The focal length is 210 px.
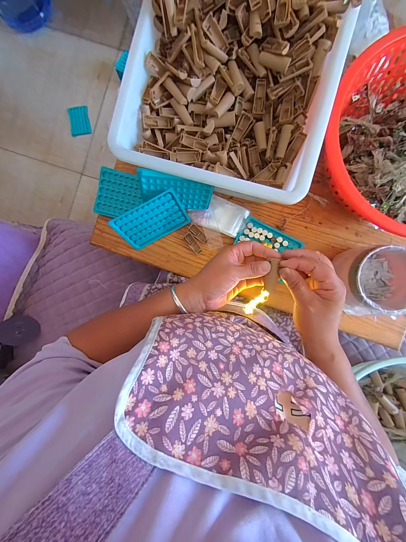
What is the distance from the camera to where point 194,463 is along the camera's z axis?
5.74 inches

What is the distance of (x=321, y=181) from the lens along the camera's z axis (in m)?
0.444

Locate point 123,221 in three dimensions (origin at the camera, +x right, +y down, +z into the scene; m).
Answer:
(-0.147, -0.092, 0.393)

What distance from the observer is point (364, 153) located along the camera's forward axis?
1.282 ft

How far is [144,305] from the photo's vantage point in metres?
0.322

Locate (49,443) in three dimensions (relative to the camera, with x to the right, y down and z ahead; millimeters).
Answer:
(-101, 114, 139)

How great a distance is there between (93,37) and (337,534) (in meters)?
1.531

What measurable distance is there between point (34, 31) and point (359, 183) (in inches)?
58.80

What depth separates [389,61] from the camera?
354 mm

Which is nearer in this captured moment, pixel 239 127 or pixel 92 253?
pixel 239 127

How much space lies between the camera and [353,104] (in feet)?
1.325

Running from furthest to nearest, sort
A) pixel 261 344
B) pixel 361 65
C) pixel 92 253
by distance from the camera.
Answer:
pixel 92 253, pixel 361 65, pixel 261 344

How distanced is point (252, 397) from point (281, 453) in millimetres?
43

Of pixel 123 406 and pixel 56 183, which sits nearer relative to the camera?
pixel 123 406

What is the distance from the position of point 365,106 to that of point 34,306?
88.1cm

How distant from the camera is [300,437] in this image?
170mm

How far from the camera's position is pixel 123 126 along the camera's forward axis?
33.7cm

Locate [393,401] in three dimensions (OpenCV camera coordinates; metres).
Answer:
(0.427, 0.292, 0.472)

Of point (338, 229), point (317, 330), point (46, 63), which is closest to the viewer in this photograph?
point (317, 330)

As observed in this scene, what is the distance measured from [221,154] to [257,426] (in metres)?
0.364

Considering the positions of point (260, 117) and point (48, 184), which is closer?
point (260, 117)

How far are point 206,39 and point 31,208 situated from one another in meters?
1.001

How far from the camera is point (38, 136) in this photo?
964 mm
